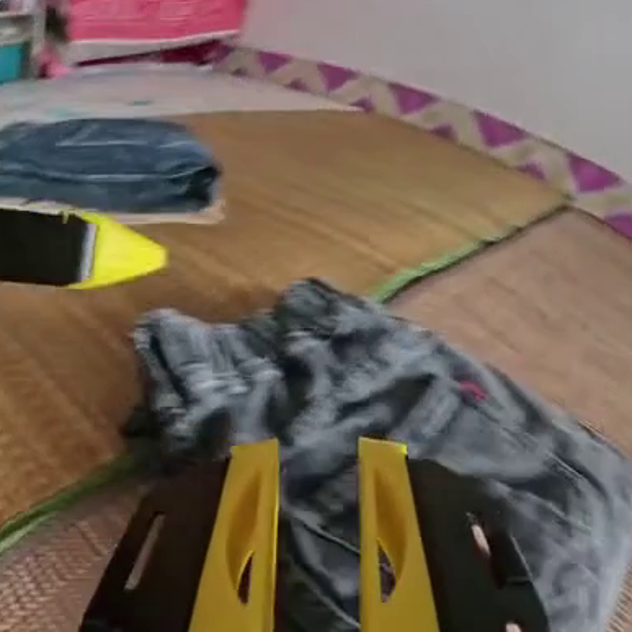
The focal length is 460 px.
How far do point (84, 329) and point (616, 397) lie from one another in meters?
0.579

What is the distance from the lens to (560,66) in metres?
1.390

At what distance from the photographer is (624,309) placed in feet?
2.522

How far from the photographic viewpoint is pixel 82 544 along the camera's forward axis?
0.226 m

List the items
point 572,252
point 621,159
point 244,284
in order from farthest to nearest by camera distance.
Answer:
point 621,159
point 572,252
point 244,284

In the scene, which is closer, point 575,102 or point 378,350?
point 378,350

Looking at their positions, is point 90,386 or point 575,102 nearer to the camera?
point 90,386

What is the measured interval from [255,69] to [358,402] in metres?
2.202

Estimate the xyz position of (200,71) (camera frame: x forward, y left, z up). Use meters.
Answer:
(2.065, 0.525, 1.162)

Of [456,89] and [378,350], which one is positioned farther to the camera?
[456,89]

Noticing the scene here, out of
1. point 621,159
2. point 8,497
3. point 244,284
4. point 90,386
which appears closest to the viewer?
point 8,497

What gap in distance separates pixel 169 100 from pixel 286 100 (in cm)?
46.1

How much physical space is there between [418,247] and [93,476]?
1.816ft

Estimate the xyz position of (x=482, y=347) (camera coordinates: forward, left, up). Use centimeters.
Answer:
(50.0, -18.3, -2.8)

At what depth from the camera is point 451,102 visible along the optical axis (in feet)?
5.416

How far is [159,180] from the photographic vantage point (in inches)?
21.87

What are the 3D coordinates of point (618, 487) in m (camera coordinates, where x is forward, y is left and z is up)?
(0.280, -0.220, -0.111)

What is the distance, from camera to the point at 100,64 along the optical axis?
180.1 centimetres

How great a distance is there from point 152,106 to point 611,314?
1.220 meters

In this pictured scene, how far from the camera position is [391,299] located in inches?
20.93

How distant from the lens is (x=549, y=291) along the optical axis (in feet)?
2.325

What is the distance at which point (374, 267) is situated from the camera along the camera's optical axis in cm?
59.4

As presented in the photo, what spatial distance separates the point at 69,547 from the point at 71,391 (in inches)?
4.98
